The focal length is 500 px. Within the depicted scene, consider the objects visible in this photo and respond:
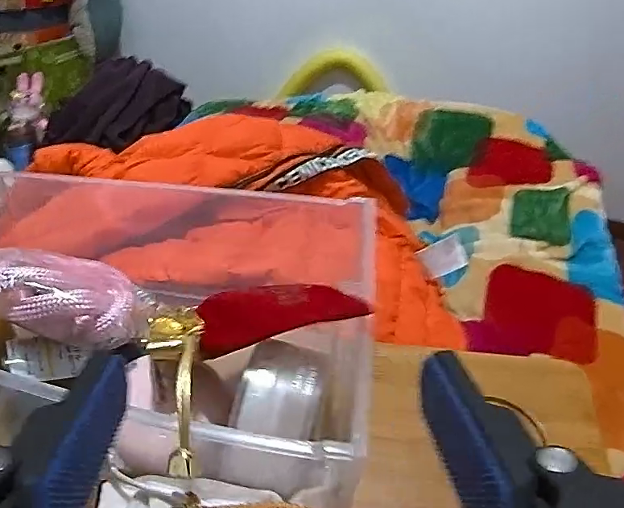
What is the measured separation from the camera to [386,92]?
1.71 meters

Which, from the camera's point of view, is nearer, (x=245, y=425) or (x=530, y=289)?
(x=245, y=425)

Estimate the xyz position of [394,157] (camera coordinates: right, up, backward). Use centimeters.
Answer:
(15.7, 18.1, -92.5)

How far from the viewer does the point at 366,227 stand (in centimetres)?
25.7

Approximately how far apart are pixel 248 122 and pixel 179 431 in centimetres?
35.2

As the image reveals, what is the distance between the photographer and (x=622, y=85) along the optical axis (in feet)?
4.92

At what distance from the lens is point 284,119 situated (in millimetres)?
975

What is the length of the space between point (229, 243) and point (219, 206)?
0.03 metres

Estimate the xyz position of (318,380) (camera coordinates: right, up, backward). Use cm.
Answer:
(0.3, -4.8, -18.8)

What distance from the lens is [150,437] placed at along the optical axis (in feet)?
0.53

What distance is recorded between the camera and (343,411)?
17.6 centimetres

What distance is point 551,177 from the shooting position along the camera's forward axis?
72.0 centimetres

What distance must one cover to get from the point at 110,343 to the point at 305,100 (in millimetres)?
997

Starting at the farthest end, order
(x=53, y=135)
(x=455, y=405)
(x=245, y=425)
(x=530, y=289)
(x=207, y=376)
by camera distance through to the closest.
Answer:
1. (x=53, y=135)
2. (x=530, y=289)
3. (x=207, y=376)
4. (x=245, y=425)
5. (x=455, y=405)

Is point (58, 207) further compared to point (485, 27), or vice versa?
point (485, 27)

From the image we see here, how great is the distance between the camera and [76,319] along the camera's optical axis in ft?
0.65

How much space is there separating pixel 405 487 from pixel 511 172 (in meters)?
0.66

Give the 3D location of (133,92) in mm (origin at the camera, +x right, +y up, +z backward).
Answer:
(-401, 366, -1036)

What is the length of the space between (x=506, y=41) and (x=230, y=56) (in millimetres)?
1010

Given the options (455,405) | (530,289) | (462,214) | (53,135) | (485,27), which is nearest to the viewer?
(455,405)

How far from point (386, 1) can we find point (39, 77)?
1147mm

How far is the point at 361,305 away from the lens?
0.20 meters

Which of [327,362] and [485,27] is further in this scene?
[485,27]
